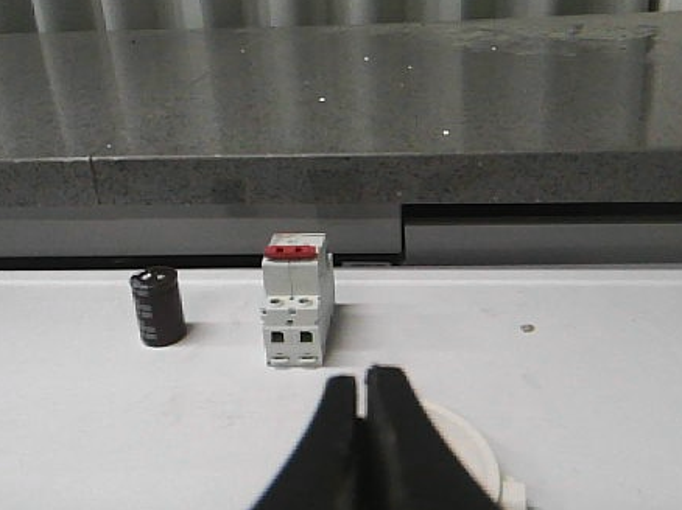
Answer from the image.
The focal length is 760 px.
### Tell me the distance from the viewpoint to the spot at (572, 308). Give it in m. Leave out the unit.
0.525

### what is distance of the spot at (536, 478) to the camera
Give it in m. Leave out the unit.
0.383

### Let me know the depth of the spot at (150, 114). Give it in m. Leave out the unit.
0.681

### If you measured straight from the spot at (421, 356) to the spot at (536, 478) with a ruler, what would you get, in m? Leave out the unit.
0.120

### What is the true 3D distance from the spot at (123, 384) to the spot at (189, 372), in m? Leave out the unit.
0.039

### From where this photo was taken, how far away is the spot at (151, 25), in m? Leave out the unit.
1.127

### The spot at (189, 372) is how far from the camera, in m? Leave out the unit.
0.486

